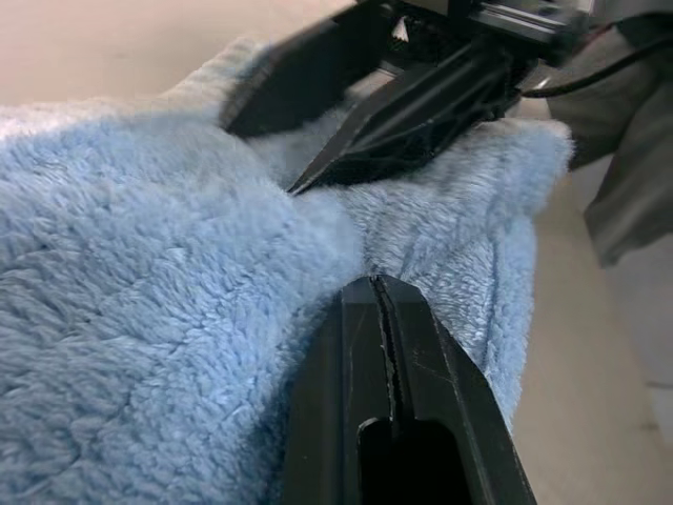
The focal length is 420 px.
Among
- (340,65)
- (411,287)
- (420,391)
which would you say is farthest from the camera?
(340,65)

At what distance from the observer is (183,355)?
6.8 centimetres

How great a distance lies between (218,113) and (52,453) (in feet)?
0.312

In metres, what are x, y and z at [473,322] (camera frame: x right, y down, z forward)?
(0.032, 0.016, 0.096)

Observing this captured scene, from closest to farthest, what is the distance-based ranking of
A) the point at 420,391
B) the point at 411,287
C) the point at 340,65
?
the point at 420,391, the point at 411,287, the point at 340,65

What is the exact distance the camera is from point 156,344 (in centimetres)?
6.7

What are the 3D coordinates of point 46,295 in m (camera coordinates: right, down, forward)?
(-0.046, 0.007, 0.065)

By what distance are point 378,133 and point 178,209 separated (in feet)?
0.185

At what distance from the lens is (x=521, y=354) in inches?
3.70

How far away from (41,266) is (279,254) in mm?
41

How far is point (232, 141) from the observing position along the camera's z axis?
11.0cm

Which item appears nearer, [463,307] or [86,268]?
[86,268]

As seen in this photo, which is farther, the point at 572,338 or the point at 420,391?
the point at 572,338

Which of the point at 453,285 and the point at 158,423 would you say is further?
the point at 453,285

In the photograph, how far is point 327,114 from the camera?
145 mm

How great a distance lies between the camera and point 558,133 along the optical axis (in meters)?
0.125

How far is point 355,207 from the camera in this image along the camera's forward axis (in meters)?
0.107

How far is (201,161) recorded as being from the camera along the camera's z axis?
0.314ft

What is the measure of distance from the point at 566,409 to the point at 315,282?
0.290 ft

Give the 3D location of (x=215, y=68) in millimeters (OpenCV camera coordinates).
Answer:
(-44, -67, 150)

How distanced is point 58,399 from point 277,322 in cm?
3.6

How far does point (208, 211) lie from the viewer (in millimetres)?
81
